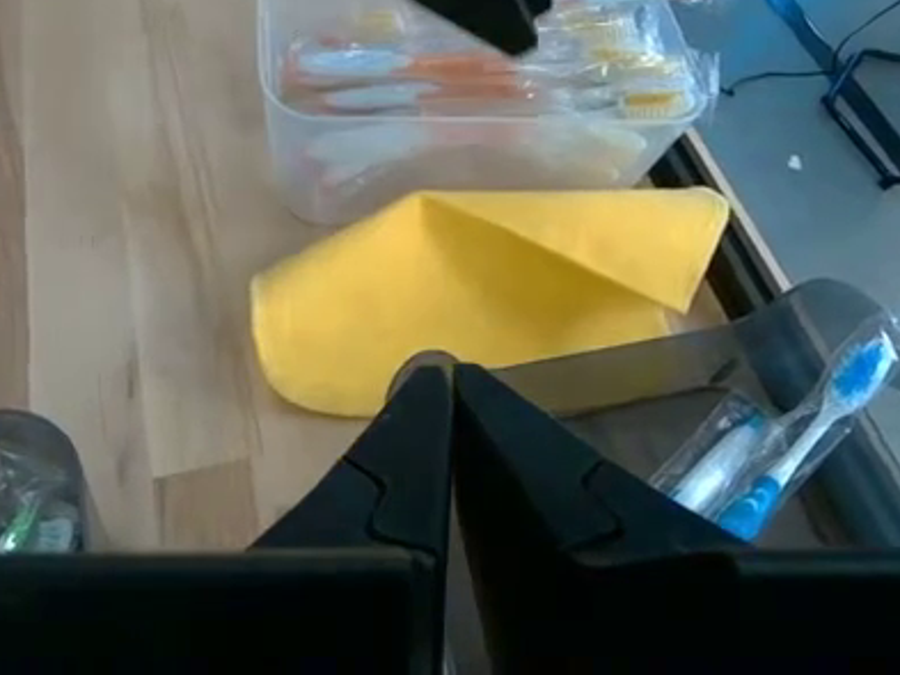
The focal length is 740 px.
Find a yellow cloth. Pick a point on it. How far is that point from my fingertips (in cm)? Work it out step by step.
Where the fingertips would meet: at (459, 390), depth ≈ 10.9 cm
Yellow cloth: at (507, 278), depth ≈ 34.5 cm
Forward = object depth - fingertip depth = 34.5 - 10.9 = 23.6 cm
Right of the fingertips ≈ 4.5 cm
Down from the fingertips ≈ -1.2 cm
Straight-line distance = √(forward² + right² + down²) = √(23.6² + 4.5² + (-1.2)²) = 24.1 cm
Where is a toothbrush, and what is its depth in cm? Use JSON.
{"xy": [859, 376], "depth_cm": 25.8}
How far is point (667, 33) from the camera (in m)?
0.345
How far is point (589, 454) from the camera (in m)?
0.074
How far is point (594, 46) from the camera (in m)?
0.352
